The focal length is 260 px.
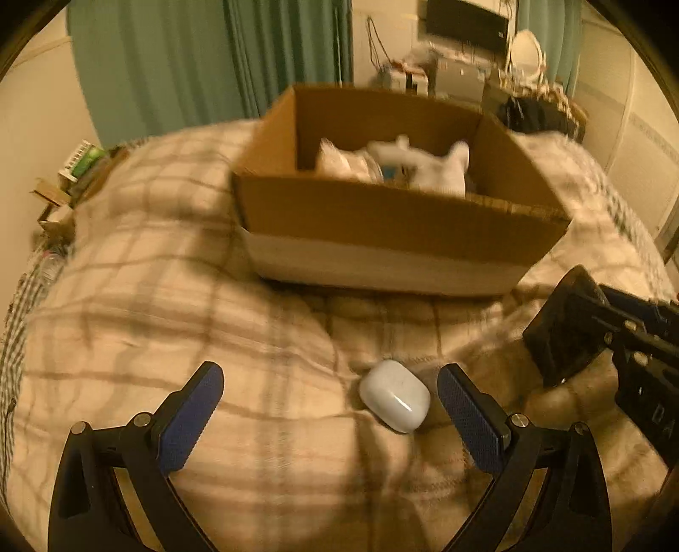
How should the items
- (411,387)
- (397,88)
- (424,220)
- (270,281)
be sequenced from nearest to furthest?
1. (424,220)
2. (411,387)
3. (270,281)
4. (397,88)

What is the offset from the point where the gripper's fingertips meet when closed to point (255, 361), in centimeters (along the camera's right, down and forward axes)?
(-4.4, 0.7, 1.7)

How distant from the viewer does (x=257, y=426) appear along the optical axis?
0.115 m

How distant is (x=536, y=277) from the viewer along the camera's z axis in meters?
0.192

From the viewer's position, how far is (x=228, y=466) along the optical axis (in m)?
0.091

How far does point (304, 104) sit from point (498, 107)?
209.8 cm

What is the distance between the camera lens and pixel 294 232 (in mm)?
143

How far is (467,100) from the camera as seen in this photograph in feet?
4.309

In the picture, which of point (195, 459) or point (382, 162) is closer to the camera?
point (195, 459)

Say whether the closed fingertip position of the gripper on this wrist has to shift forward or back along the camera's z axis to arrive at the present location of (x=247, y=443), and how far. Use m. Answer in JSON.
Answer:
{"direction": "back", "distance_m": 0.027}

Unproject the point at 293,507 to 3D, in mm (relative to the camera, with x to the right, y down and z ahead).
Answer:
(-16, 98, 87)

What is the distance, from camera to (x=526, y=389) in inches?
5.06

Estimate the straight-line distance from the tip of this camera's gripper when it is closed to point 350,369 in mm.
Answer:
57

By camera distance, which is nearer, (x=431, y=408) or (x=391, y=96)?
(x=431, y=408)

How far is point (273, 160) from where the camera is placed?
18.4cm

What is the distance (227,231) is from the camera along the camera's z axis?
7.94 inches

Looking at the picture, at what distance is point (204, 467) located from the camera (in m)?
0.087

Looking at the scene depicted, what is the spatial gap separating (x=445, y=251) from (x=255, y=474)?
0.156 metres

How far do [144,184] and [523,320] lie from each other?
0.363 meters

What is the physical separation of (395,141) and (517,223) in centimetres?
19.1

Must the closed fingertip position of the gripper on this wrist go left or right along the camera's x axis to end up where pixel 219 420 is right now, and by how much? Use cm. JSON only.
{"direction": "left", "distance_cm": 5.5}

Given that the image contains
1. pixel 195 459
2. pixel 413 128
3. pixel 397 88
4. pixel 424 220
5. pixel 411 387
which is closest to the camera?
pixel 195 459

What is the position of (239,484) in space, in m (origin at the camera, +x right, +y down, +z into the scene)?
(-0.039, 0.085, 0.087)

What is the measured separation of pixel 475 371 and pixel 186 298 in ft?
0.646

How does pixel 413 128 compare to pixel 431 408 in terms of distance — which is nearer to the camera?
pixel 431 408

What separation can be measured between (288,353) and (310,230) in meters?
0.077

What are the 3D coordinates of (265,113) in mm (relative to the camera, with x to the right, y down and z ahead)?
(-549, -1509, 1808)
